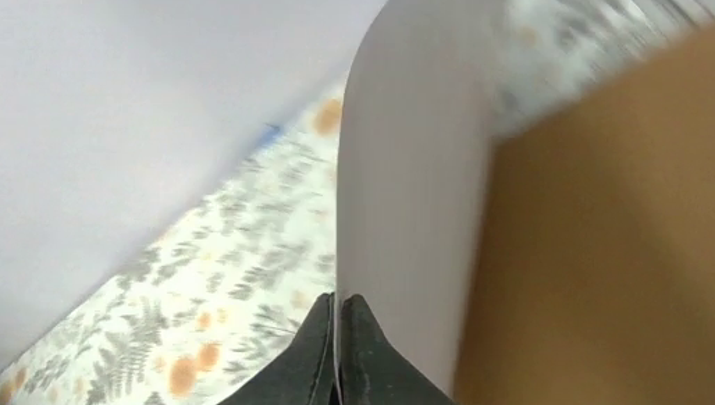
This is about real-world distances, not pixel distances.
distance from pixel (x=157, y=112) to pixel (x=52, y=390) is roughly 16in
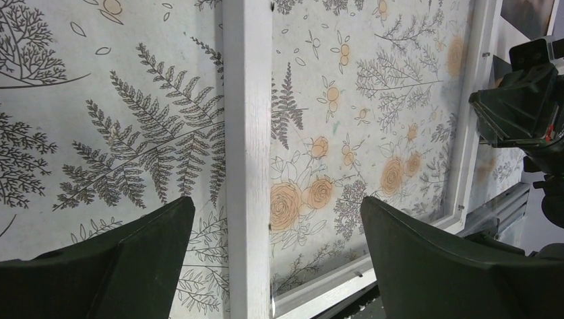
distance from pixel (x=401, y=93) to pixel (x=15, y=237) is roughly 12in
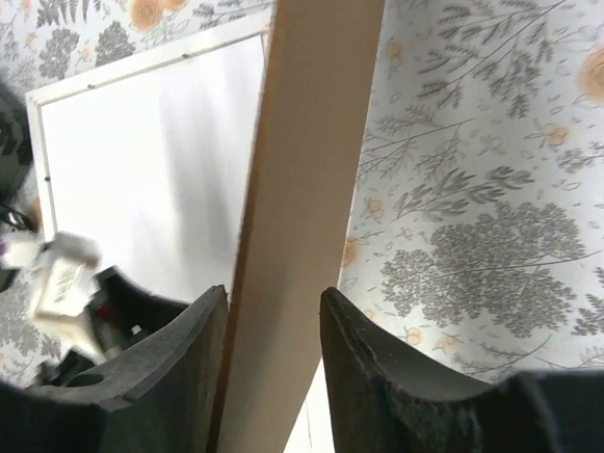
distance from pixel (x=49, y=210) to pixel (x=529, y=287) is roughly 20in
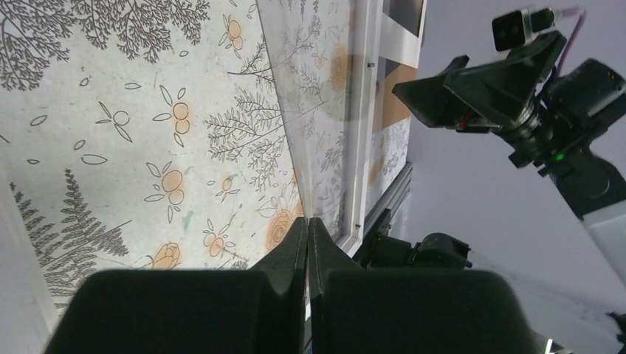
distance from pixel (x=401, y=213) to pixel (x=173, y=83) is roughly 28in
